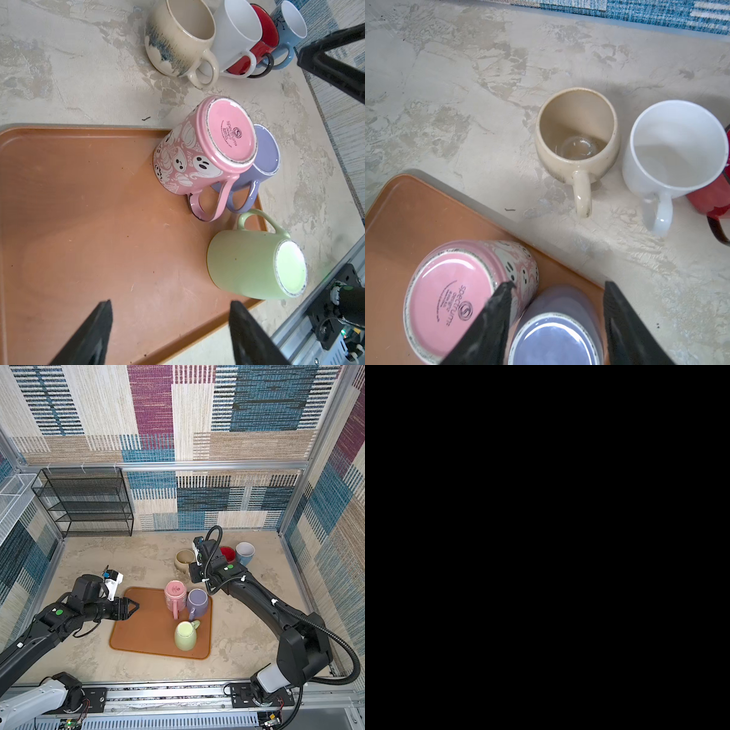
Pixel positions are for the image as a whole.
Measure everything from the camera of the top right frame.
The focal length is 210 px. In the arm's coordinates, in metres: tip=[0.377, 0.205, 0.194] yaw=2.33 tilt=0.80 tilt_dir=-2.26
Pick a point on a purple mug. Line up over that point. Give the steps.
Purple mug: at (559, 329)
Where the gripper would land: (573, 270)
Gap right in the image: about -0.008 m
Gap up in the image: about -0.036 m
Image right, in the arm's axes = (cos(yaw), sin(yaw)) = (cos(2.33), sin(2.33)) = (-0.688, 0.725)
Image up, in the arm's axes = (-sin(yaw), cos(yaw)) = (-0.725, -0.688)
Move = gap right * image right + gap up * image up = -0.008 * (-0.688, 0.725) + (-0.036) * (-0.725, -0.688) = (0.032, 0.019) m
Goal = tip + move = (0.377, 0.205) + (0.032, 0.019) = (0.409, 0.224) m
Length of the move = sqrt(0.032^2 + 0.019^2) = 0.037 m
Lined up before the move (within 0.02 m)? 0.037 >= 0.02, so no
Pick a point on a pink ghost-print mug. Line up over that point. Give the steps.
Pink ghost-print mug: at (455, 297)
Where the gripper would land: (573, 270)
Gap right in the image: about -0.086 m
Gap up in the image: about -0.011 m
Image right, in the arm's axes = (cos(yaw), sin(yaw)) = (cos(2.33), sin(2.33)) = (-0.688, 0.725)
Image up, in the arm's axes = (-sin(yaw), cos(yaw)) = (-0.725, -0.688)
Move = gap right * image right + gap up * image up = -0.086 * (-0.688, 0.725) + (-0.011) * (-0.725, -0.688) = (0.067, -0.055) m
Goal = tip + move = (0.377, 0.205) + (0.067, -0.055) = (0.444, 0.150) m
Length of the move = sqrt(0.067^2 + (-0.055)^2) = 0.087 m
Lined up before the move (within 0.02 m)? 0.087 >= 0.02, so no
